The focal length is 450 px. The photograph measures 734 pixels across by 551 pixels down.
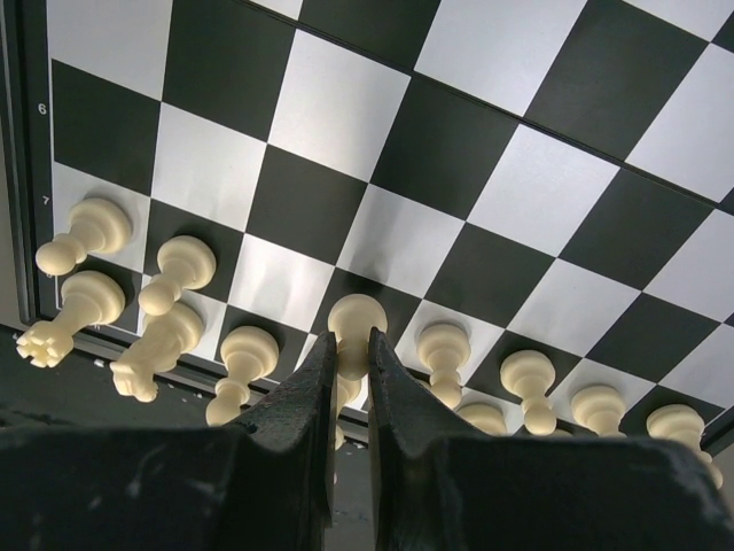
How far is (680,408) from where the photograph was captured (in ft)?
0.616

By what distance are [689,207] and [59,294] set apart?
0.243 metres

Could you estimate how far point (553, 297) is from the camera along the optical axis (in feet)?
0.547

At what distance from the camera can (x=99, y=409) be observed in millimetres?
258

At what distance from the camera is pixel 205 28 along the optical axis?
0.423 ft

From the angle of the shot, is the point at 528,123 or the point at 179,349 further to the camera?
the point at 179,349

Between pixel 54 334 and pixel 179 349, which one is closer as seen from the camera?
pixel 54 334

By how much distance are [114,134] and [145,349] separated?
7.5cm

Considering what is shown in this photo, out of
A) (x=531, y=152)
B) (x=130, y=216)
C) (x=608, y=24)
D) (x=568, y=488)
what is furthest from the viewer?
(x=130, y=216)

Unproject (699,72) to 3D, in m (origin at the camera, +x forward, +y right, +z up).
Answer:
(0.123, 0.092, 0.057)

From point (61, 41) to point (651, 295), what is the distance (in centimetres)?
21.4

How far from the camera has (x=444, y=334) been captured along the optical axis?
0.174m

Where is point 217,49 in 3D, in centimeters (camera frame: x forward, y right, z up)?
(13.2, -4.4, 6.8)

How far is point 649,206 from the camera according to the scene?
0.145 metres

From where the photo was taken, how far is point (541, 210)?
5.86 inches

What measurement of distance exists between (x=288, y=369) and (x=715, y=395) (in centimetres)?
18.1

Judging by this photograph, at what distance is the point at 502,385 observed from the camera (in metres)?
0.193
